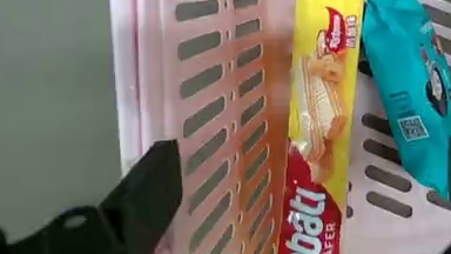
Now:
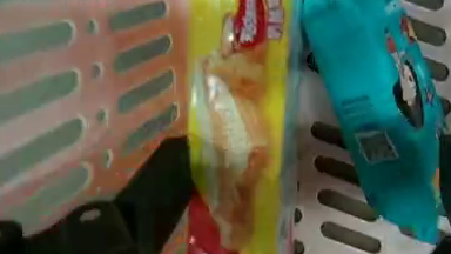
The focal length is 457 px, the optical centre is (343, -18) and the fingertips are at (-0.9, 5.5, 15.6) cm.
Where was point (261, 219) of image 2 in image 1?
[338, 165]
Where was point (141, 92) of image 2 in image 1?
[249, 83]
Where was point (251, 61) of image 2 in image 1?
[336, 61]
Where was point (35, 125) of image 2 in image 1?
[205, 98]
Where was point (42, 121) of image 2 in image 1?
[208, 96]
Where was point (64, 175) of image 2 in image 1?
[216, 133]
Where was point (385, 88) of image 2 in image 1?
[420, 86]
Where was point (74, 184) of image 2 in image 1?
[221, 140]
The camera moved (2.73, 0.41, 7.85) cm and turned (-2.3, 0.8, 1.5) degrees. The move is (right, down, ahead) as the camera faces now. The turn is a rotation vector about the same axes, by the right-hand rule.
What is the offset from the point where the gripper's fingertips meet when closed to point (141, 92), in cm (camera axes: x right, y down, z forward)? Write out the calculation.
Match in image 1: (249, 83)
Lens distortion: small
Corrected for the turn = (249, 83) rotated by (2.3, -0.8, -1.5) degrees = (246, 67)
Disparity in x = 246 − 141 = 105 px
Pixels from centre = 246 − 343 = -97 px
Depth = (focal length × move right − pixels from centre × move ahead) ÷ disparity = (457 × 2.73 − (-97) × 7.85) ÷ 105 = (1247.61 − (-761.45)) ÷ 105 = 2009.06 ÷ 105 = 19.1 cm
Right of the camera = (x − centre x) × depth ÷ focal length = (141 − 343) × 19.1 ÷ 457 = -8.4 cm
Down from the camera = (y − centre y) × depth ÷ focal length = (92 − (-18)) × 19.1 ÷ 457 = 4.6 cm
Offset = (right, down, depth) − fingertips = (-8.4, 4.6, 19.1) − (-0.9, 5.5, 15.6) = (-7.5, -0.9, 3.5) cm
Between the fingers? no
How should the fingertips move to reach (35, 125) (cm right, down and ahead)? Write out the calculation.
Match in image 1: (205, 98)
Lens distortion: small
Corrected for the turn = (205, 98) rotated by (2.3, -0.8, -1.5) degrees = (202, 83)
Disparity in x = 202 − 35 = 167 px
Pixels from centre = 202 − 343 = -141 px
Depth = (focal length × move right − pixels from centre × move ahead) ÷ disparity = (457 × 2.73 − (-141) × 7.85) ÷ 167 = (1247.61 − (-1106.85)) ÷ 167 = 2354.46 ÷ 167 = 14.1 cm
Right of the camera = (x − centre x) × depth ÷ focal length = (35 − 343) × 14.1 ÷ 457 = -9.5 cm
Down from the camera = (y − centre y) × depth ÷ focal length = (125 − (-18)) × 14.1 ÷ 457 = 4.4 cm
Offset = (right, down, depth) − fingertips = (-9.5, 4.4, 14.1) − (-0.9, 5.5, 15.6) = (-8.6, -1.1, -1.5) cm
Between the fingers? no
